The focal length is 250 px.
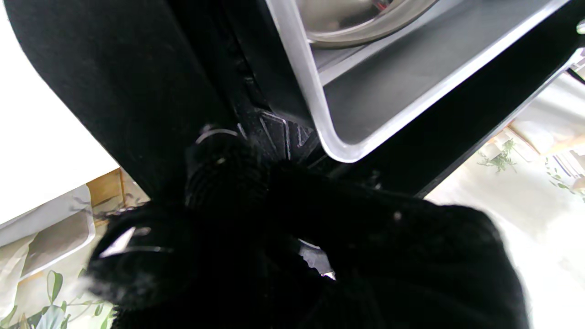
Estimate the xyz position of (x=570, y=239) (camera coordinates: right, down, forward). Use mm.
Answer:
(783, 199, 670)

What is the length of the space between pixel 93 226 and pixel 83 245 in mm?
47

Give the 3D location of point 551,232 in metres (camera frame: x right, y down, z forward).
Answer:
(0.728, 0.181, 0.672)

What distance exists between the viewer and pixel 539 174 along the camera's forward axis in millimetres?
796

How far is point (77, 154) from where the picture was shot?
402 mm

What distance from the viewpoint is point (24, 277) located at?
545 mm

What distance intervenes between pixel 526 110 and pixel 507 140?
6.23 inches

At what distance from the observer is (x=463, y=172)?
2.513 feet

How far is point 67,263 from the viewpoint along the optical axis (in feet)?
1.85

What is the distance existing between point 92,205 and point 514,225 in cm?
112.4

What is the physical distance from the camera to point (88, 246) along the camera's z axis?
1.922 ft

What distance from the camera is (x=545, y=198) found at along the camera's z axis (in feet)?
2.43

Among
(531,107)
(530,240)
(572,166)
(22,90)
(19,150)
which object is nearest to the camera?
(22,90)

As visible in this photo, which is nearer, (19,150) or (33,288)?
(19,150)

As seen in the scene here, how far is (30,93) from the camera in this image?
11.57 inches

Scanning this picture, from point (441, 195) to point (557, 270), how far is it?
0.31 m

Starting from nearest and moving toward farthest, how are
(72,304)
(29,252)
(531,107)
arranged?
1. (72,304)
2. (29,252)
3. (531,107)

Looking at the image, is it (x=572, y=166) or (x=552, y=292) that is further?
(x=572, y=166)

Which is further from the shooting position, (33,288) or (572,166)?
(572,166)

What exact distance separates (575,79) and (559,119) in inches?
9.39

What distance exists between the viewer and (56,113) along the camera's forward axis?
1.085 feet

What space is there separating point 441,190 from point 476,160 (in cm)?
20.6

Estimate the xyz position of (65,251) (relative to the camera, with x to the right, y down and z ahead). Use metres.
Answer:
(-0.515, 0.196, 0.574)
